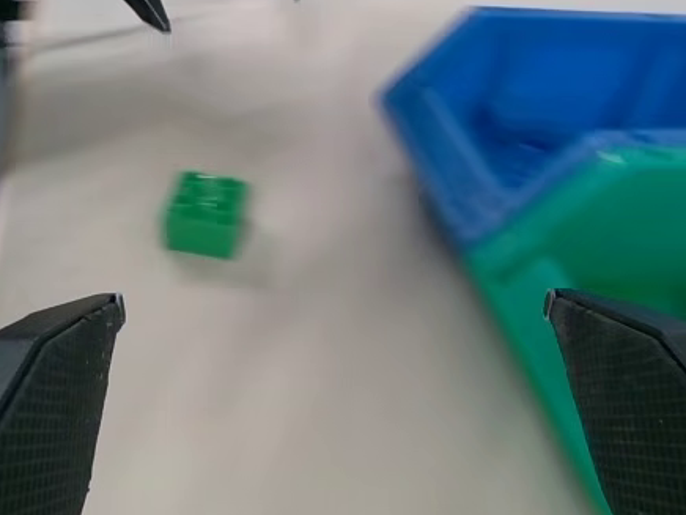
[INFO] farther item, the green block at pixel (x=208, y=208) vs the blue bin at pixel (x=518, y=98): the blue bin
